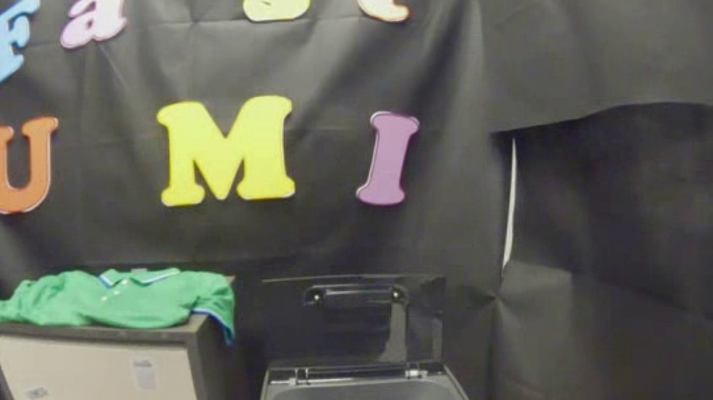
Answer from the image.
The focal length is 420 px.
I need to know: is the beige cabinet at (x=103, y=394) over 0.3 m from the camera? yes
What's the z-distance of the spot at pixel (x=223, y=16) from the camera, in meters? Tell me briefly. Along the camera's viewing axis, the spot at pixel (x=223, y=16) is 1.096 m out.
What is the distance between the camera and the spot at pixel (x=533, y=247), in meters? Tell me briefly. Along the camera's viewing axis, the spot at pixel (x=533, y=247) is 1.048 m out.
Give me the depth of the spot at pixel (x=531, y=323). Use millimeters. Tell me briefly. From the viewpoint of this photo, the spot at pixel (x=531, y=323) is 1018 mm away.
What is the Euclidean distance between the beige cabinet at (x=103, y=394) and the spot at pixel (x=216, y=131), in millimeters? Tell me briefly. Going straight from the beige cabinet at (x=103, y=394) to the spot at pixel (x=216, y=131) covers 810 mm.
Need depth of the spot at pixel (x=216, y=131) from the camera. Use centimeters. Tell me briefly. The range from the camera to the spot at pixel (x=216, y=131) is 111.7 cm.
